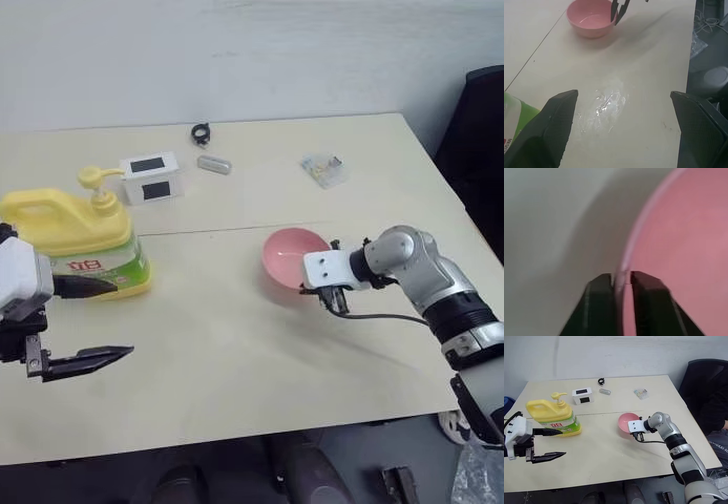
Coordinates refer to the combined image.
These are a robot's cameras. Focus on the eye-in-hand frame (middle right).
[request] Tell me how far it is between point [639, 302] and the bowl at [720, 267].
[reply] Straight line: 80 mm.
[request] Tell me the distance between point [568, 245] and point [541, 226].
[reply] They're about 18 mm apart.
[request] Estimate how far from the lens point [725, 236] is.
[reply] Point [725, 236] sits about 138 mm away.
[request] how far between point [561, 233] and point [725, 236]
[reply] Somewhere around 88 mm.
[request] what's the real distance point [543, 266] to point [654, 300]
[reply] ~89 mm
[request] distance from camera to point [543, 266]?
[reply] Looks like 146 mm.
